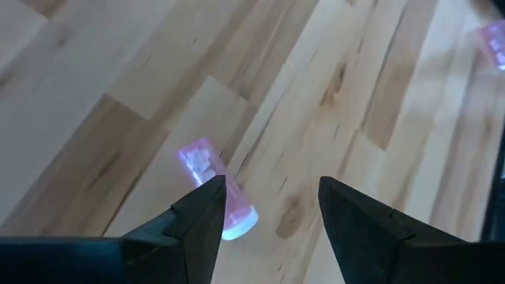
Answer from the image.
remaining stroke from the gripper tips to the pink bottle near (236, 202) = 51 mm
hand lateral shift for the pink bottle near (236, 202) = left: 22 mm
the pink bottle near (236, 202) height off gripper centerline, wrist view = down: 40 mm
